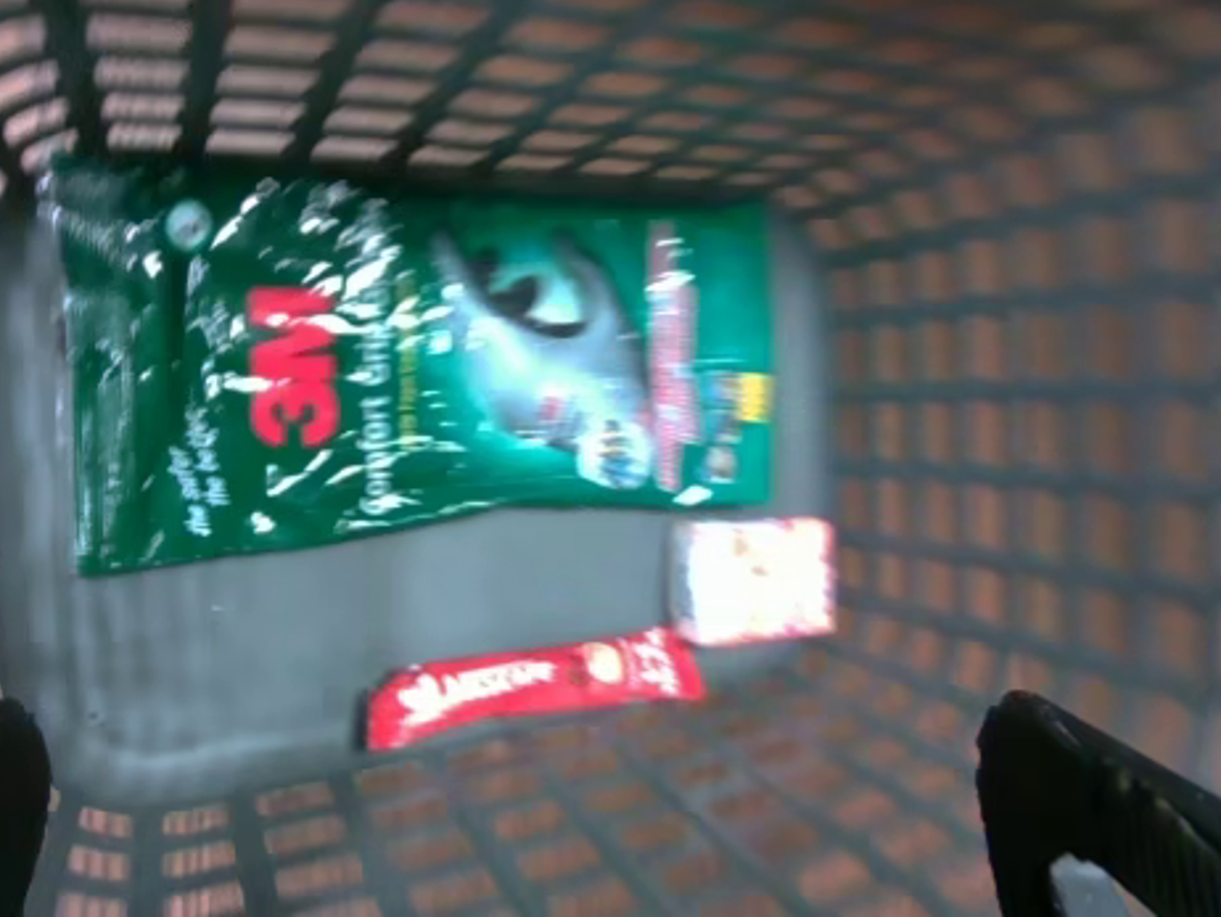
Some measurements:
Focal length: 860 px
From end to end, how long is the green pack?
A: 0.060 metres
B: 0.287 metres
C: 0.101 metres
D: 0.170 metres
B
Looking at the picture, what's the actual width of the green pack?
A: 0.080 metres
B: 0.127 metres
B
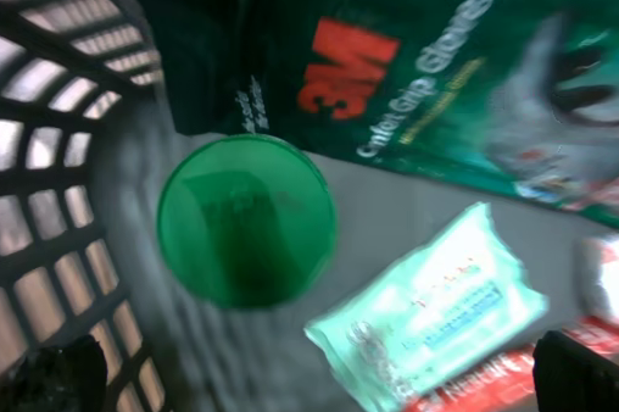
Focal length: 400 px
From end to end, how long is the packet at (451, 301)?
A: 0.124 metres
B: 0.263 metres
A
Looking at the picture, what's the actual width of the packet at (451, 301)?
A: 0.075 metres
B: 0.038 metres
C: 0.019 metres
A
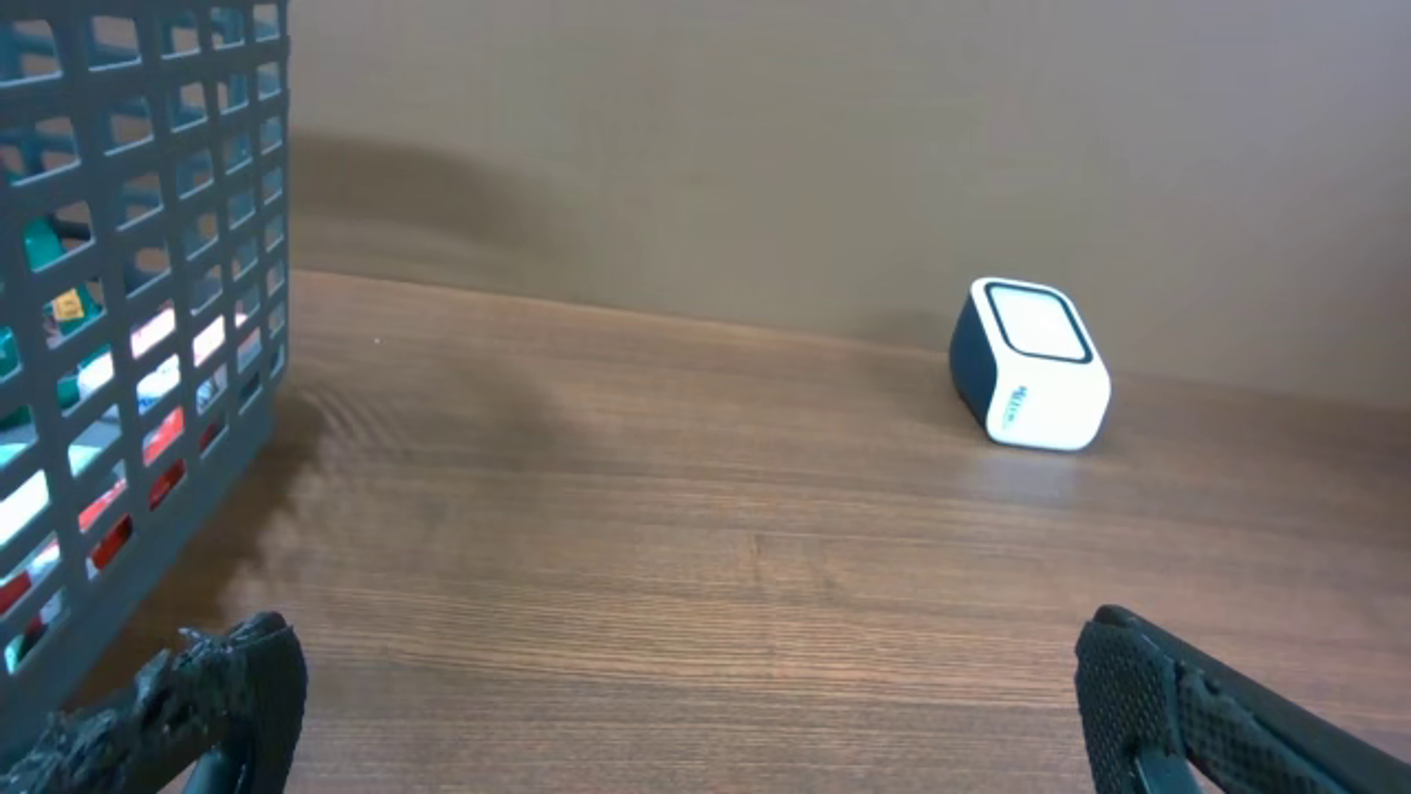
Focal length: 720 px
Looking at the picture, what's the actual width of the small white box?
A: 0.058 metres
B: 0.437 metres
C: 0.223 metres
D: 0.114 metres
D
